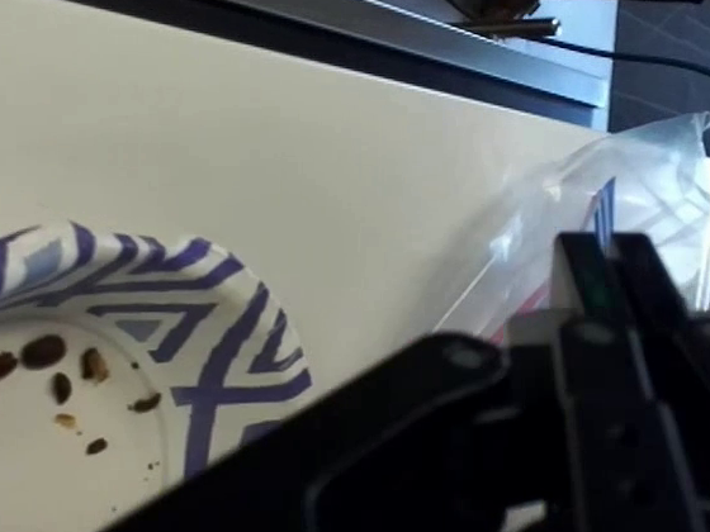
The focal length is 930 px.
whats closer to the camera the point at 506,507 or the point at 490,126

point at 506,507

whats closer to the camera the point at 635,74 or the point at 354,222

point at 354,222

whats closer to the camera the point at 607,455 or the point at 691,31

point at 607,455

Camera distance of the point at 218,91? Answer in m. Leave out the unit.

0.275

